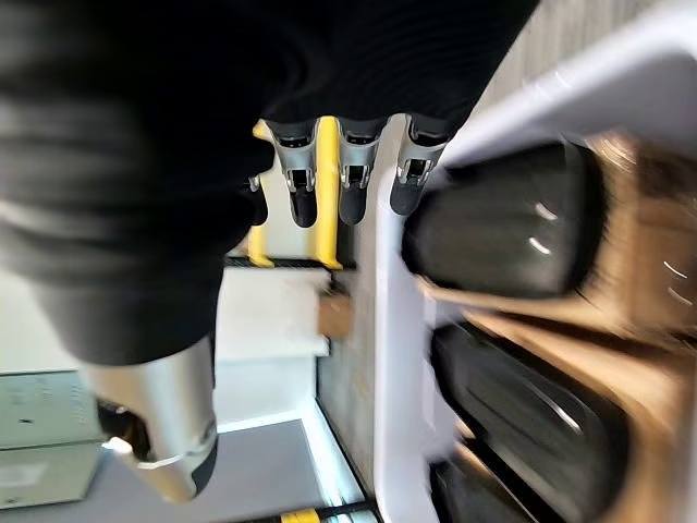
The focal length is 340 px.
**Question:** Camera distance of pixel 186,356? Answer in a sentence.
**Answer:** From the lens, pixel 186,356 is about 0.064 m away.

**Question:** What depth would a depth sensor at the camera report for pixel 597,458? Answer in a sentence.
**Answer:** From the viewpoint of this photo, pixel 597,458 is 0.270 m away.

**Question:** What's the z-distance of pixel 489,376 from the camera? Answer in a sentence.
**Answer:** The distance between the lens and pixel 489,376 is 0.405 m.

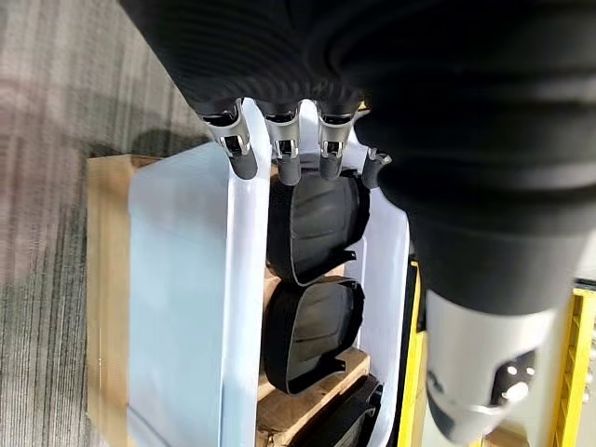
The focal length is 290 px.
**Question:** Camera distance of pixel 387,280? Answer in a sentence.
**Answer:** From the lens, pixel 387,280 is about 0.552 m away.

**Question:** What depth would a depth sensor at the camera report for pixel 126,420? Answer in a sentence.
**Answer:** From the viewpoint of this photo, pixel 126,420 is 0.421 m away.

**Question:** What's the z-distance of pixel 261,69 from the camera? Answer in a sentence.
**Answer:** The distance between the lens and pixel 261,69 is 0.077 m.

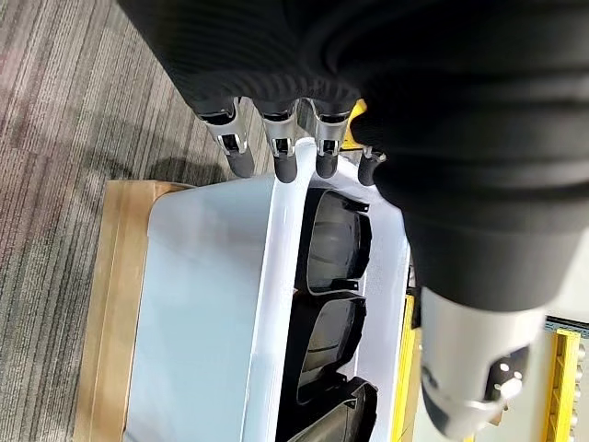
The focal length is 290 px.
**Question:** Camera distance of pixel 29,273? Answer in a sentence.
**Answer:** From the lens, pixel 29,273 is about 0.433 m away.

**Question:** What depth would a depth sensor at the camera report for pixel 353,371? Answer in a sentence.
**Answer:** From the viewpoint of this photo, pixel 353,371 is 0.560 m away.

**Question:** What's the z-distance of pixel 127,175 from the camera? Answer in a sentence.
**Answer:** The distance between the lens and pixel 127,175 is 0.520 m.

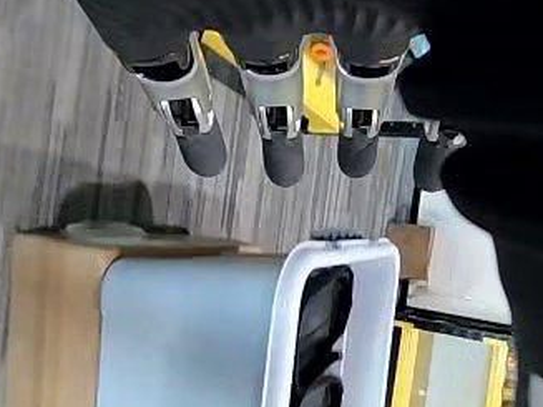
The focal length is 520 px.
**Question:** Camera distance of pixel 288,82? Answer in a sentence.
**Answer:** From the lens, pixel 288,82 is about 0.156 m away.

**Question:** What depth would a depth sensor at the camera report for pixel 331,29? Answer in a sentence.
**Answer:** From the viewpoint of this photo, pixel 331,29 is 0.099 m away.

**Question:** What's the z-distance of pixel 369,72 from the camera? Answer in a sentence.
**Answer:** The distance between the lens and pixel 369,72 is 0.146 m.

